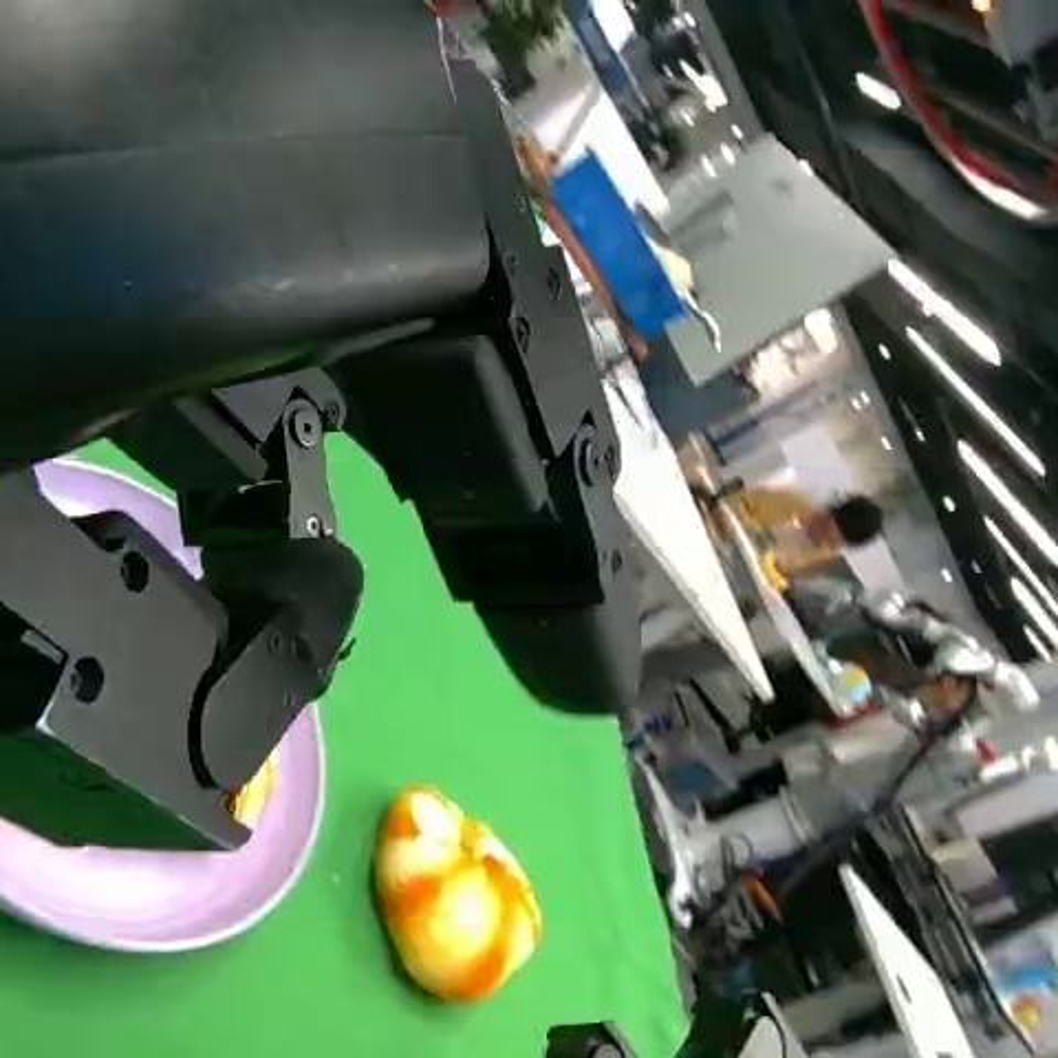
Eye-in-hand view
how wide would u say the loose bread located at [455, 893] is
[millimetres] Approximately 92 mm
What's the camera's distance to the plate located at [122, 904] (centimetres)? Approximately 29.3 cm
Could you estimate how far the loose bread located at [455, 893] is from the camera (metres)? Approximately 0.408 m
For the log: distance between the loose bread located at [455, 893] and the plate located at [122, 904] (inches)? Approximately 6.4 in
